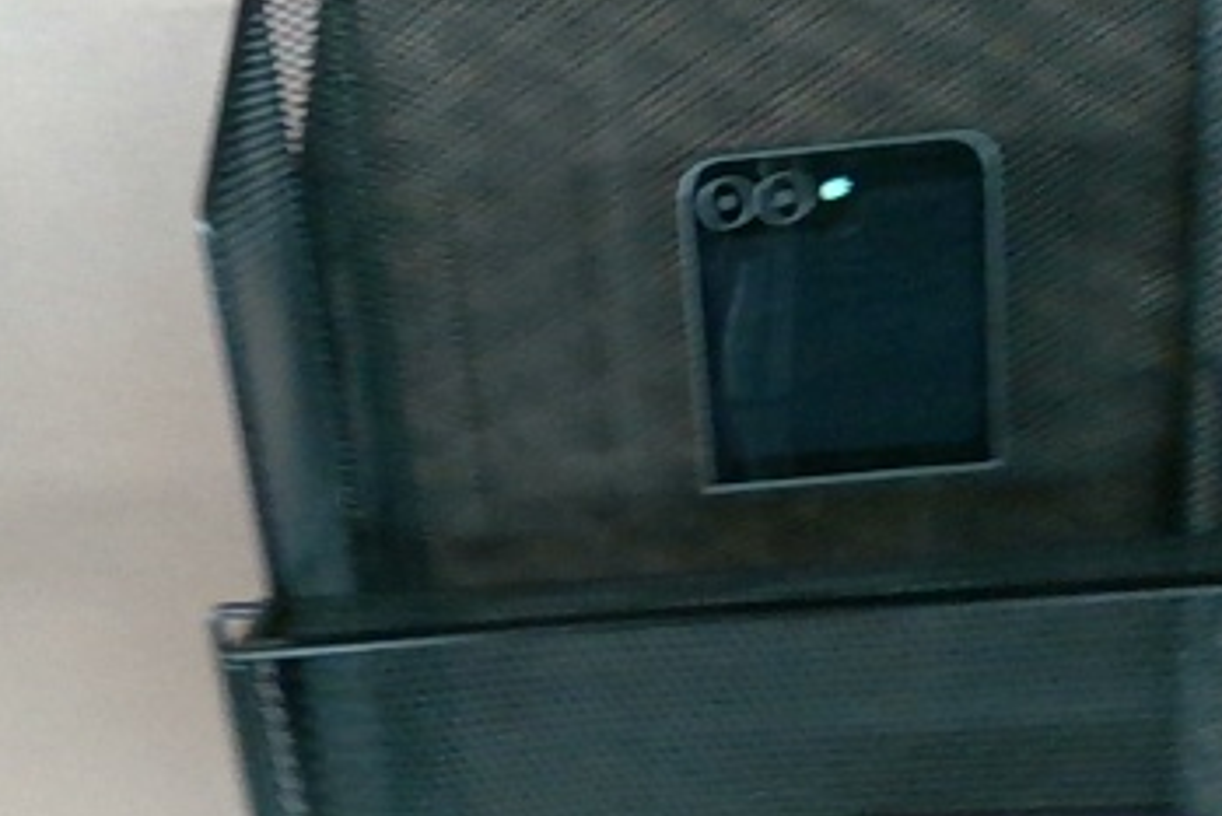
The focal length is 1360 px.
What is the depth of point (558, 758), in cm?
45.2
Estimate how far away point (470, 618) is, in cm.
27.6
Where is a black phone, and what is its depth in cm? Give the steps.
Location: (842, 271)
Edges: (834, 143), (863, 478)
Span in the image = sqrt((863 - 834)**2 + (478 - 143)**2) = 336 px
True span ~ 8.1 cm
Distance = focal length * true span / span in the image = 1360 * 8.1 / 336 = 32.8 cm
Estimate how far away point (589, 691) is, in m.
0.443
